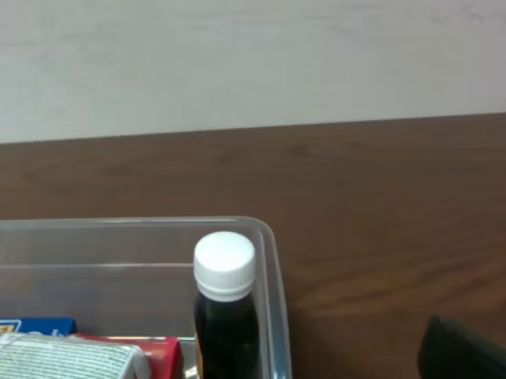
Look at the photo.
- Identify whether the container at (93, 270) is left or right of the gripper in the image.
- left
- how far to the bottle at (226, 313) from the fingertips
In centimeters, please. A rough figure will do.
- roughly 11 cm
- Horizontal alignment with the white cap at (226, 248) requires moving which way, left or right?
- right
